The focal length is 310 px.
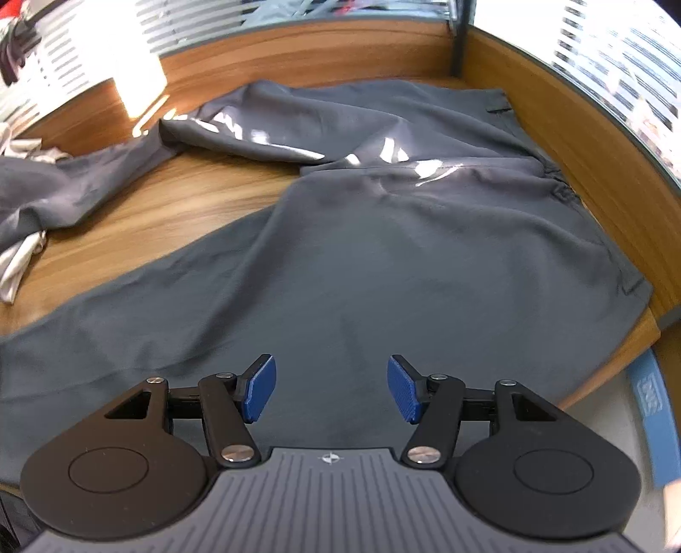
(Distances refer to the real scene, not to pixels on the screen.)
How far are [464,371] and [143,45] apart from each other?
24.00 inches

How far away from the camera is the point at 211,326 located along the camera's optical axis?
25.7 centimetres

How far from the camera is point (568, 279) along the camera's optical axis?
25.7cm

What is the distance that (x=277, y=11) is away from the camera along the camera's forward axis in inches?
14.74

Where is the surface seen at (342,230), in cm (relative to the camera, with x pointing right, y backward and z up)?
(1.1, -30.3, 5.0)

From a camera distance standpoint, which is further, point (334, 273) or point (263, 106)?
point (263, 106)

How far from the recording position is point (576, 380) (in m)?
0.208

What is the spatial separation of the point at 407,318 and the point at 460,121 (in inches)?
12.22

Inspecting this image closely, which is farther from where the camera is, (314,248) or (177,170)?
(177,170)

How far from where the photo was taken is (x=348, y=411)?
0.219 meters

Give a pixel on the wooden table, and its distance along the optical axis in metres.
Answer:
(162,213), 0.349 metres

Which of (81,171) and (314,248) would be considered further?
(81,171)

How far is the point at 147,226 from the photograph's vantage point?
34.0 centimetres

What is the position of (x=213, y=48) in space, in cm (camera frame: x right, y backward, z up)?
(-19.0, -38.7, 38.0)

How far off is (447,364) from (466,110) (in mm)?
411

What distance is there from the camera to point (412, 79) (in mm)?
523

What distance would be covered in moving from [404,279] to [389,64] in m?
0.476

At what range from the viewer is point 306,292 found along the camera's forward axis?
0.894 ft
